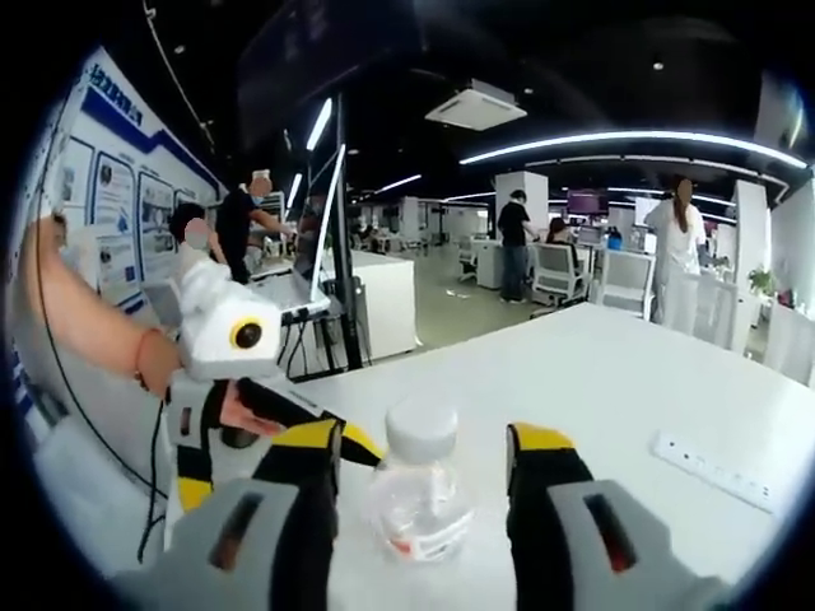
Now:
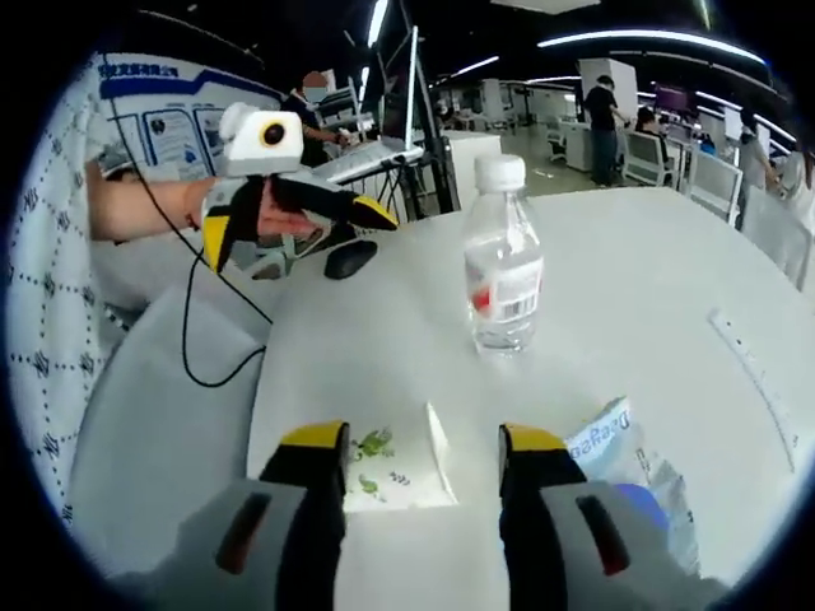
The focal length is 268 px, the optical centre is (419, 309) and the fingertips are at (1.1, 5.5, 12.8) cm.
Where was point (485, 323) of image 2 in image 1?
[406, 558]
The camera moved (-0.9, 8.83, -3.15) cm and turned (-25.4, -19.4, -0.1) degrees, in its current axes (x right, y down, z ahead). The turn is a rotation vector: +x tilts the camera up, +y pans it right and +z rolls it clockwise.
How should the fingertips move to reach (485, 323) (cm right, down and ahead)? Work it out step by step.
Match in image 1: (406, 558)
Lens distortion: too large to triangulate
Depth by eye: about 20.4 cm
Right of the camera: about 5.2 cm
Down from the camera: about 1.1 cm
From the fingertips = (right, down, depth) - fingertips = (5.2, 1.1, 20.4) - (1.1, 5.5, 12.8) = (4.1, -4.4, 7.6) cm
Would the fingertips close on that exact spot? no
